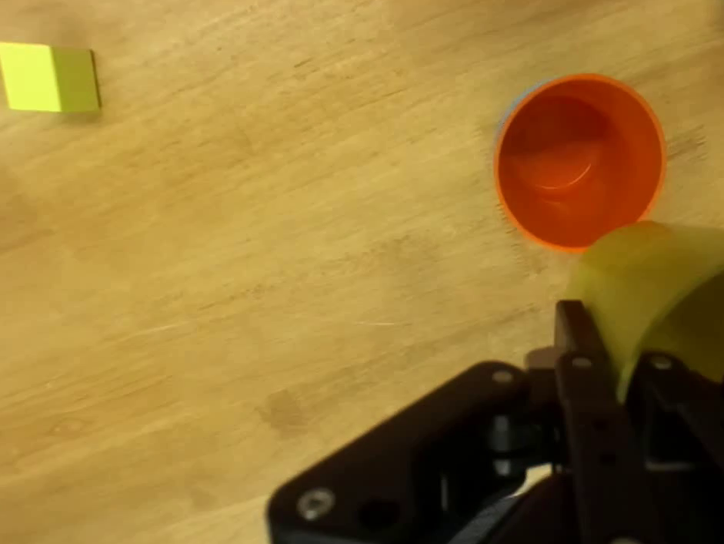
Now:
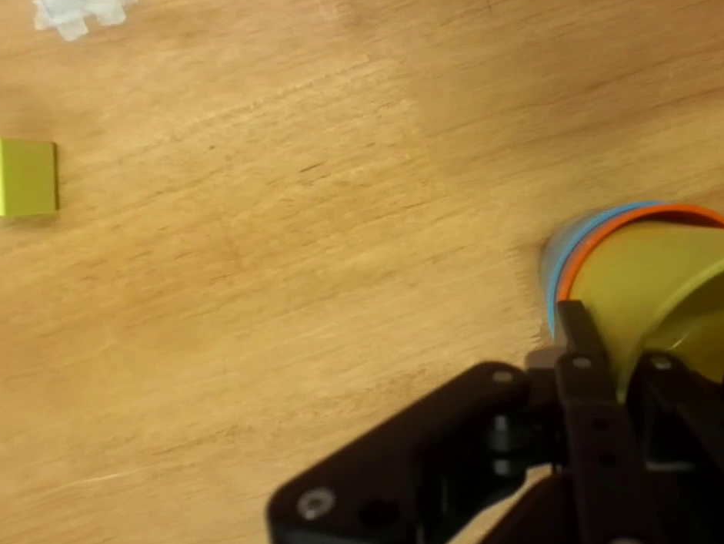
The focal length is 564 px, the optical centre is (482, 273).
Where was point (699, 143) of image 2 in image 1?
[637, 27]
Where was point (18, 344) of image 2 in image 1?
[82, 221]
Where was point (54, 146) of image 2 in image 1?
[91, 52]
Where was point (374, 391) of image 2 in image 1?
[369, 254]
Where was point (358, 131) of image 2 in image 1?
[340, 29]
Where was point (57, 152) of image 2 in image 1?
[94, 58]
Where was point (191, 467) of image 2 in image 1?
[228, 318]
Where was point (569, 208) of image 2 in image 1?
[524, 91]
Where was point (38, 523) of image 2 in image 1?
[115, 364]
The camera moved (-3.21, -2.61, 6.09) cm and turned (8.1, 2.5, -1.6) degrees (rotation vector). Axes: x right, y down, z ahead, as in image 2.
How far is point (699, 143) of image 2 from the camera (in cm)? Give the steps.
Same point in image 1: (637, 27)
Lens distortion: small
Corrected for the turn = (637, 27) rotated by (-8.1, -2.5, 1.6) degrees = (609, 123)
Shift in x = 609 - 699 = -90 px
Pixels from centre = 609 - 482 = 127 px
Depth = (focal length × move right - pixels from centre × move ahead) / shift = (564 × (-3.21) - 127 × 6.09) / (-90) = (-1810.44 - 773.43) / (-90) = -2583.87 / (-90) = 28.7 cm
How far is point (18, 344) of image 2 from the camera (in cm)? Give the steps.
Same point in image 1: (82, 221)
Lens distortion: small
Corrected for the turn = (82, 221) rotated by (-8.1, -2.5, 1.6) degrees = (46, 289)
Shift in y = 289 - 344 = -55 px
Pixels from centre = 289 - 273 = 16 px
Depth = (focal length × move down - pixels from centre × move ahead) / shift = (564 × (-2.61) - 16 × 6.09) / (-55) = (-1472.04 - 97.44) / (-55) = -1569.48 / (-55) = 28.5 cm
